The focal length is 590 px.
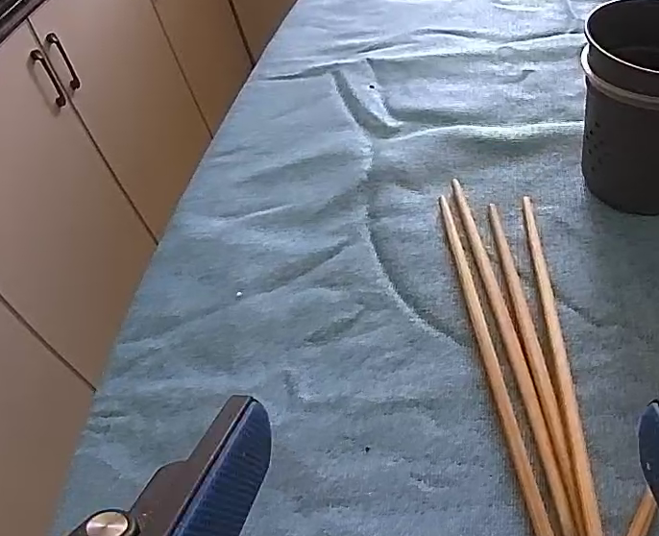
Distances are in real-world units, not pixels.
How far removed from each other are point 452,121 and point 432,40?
0.12 meters

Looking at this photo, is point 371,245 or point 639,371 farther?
point 371,245

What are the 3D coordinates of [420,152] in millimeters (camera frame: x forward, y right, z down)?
(378, 58, -76)

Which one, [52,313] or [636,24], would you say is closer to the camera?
[636,24]

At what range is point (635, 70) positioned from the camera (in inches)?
9.19

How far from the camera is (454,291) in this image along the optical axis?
30.2cm

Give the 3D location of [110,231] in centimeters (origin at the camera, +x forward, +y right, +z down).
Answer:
(118.7, -46.5, -7.1)

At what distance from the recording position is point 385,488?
24.5cm

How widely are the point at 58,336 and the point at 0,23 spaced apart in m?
0.56

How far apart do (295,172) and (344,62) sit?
140 millimetres

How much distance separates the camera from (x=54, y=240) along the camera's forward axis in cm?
101.9

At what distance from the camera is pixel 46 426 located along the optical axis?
3.166 ft

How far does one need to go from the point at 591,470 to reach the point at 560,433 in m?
0.02

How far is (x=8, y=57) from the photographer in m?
0.88

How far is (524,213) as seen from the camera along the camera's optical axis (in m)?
0.32

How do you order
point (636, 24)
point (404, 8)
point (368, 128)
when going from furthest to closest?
1. point (404, 8)
2. point (368, 128)
3. point (636, 24)

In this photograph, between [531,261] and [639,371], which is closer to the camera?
[639,371]

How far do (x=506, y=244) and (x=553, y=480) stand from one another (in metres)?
0.14

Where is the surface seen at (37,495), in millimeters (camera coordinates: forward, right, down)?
(914, -541, 397)

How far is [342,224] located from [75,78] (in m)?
0.94

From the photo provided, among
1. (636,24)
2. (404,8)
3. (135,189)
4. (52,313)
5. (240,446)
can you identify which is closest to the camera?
(240,446)

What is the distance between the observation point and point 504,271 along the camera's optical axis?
297 mm

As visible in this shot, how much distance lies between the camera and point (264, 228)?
374mm
